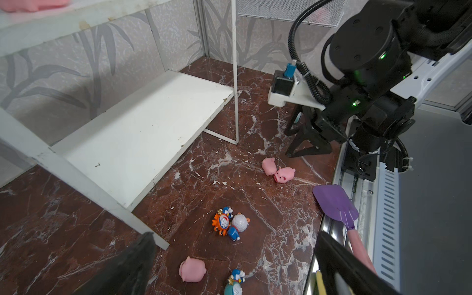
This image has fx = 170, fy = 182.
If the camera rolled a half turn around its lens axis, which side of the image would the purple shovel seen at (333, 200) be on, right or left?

left

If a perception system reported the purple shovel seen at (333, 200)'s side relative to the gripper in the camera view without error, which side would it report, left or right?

right

